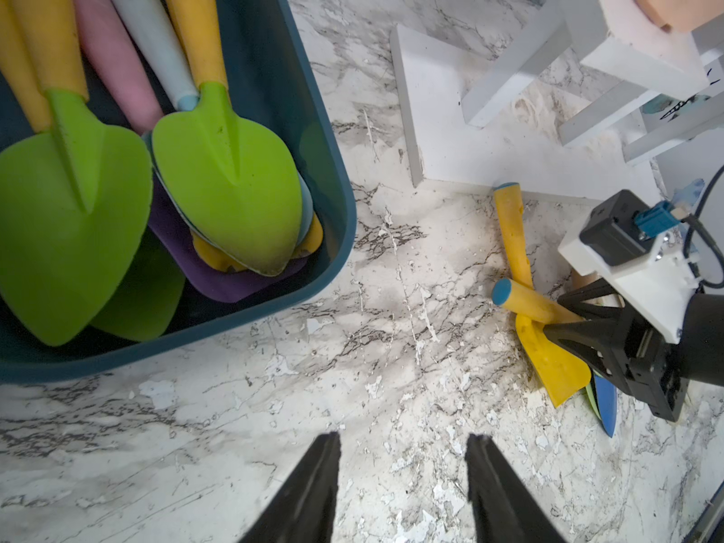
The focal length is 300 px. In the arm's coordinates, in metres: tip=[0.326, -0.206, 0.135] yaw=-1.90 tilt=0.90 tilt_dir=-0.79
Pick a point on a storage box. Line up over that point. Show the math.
Storage box: pixel (329, 143)
Going straight down, the gripper lands at: (310, 414)
Gap right in the picture ≈ -0.019 m (measured in the arm's xy plane; from this camera angle, the point appears right of the landing spot)
Gap up in the picture ≈ 0.136 m
Picture right, in the arm's axes = (cos(yaw), sin(yaw)) = (cos(-1.90), sin(-1.90)) = (-0.323, -0.946)
Picture up, in the arm's axes = (-sin(yaw), cos(yaw)) = (0.946, -0.323)
Move = gap right · picture right + gap up · picture up = -0.019 · (-0.323, -0.946) + 0.136 · (0.946, -0.323) = (0.135, -0.026) m
Target = tip + move = (0.326, -0.206) + (0.135, -0.026) = (0.461, -0.232) m
Length of the move = √(0.135² + (-0.026)²) = 0.137 m
Lined up already (within 0.02 m)? 0.137 ≥ 0.02, so no
